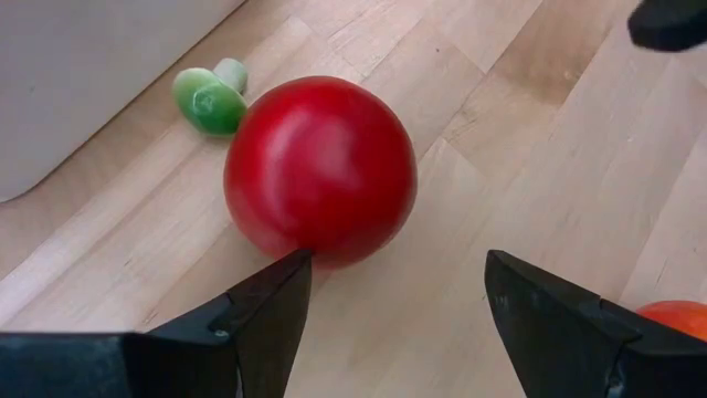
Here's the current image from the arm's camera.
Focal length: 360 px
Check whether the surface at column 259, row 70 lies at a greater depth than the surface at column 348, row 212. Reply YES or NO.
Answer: YES
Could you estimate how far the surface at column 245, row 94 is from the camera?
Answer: 16.1 centimetres
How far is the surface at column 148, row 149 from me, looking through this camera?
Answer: 14.7 centimetres
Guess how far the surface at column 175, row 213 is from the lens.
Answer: 14.6 centimetres
